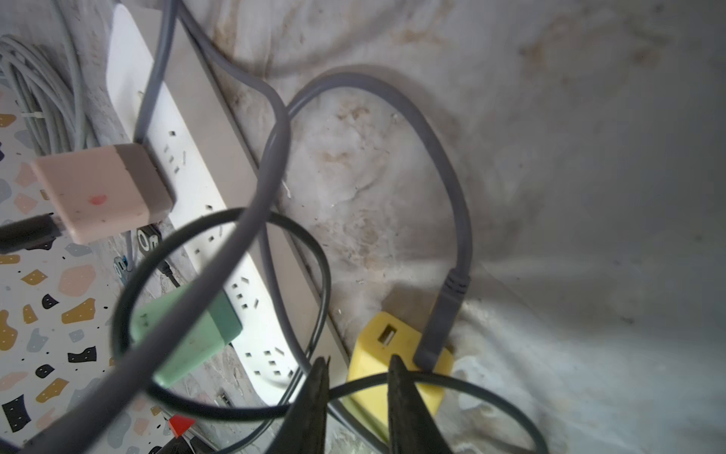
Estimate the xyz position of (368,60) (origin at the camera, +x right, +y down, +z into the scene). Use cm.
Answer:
(0.4, -5.9, 9.7)

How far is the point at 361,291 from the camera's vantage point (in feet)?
0.440

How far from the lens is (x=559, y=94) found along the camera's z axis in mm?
71

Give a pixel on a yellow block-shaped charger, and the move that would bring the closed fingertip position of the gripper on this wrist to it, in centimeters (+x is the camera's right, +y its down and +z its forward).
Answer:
(373, 334), offset (0.6, -0.8, 1.2)

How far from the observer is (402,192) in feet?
0.344

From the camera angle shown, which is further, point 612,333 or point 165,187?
point 165,187

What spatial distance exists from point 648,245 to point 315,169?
12.0cm

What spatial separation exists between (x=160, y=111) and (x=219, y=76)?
0.119 ft

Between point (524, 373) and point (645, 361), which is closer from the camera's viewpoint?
point (645, 361)

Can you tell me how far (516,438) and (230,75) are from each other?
21.6cm

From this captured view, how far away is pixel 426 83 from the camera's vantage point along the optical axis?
0.088 m

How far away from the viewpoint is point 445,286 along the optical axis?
0.316ft

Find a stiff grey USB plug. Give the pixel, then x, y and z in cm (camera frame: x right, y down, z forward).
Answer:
(440, 322), at (3.0, 3.3, 9.2)

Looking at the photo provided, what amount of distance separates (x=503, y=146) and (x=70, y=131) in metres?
0.448

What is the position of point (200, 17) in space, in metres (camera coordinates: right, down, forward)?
(-0.088, -0.108, 0.141)

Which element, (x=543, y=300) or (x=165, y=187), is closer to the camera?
(x=543, y=300)

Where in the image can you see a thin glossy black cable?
[325, 275]

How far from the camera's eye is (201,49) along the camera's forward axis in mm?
148

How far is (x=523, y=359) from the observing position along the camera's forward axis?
9.8 cm

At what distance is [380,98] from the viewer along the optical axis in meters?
0.099
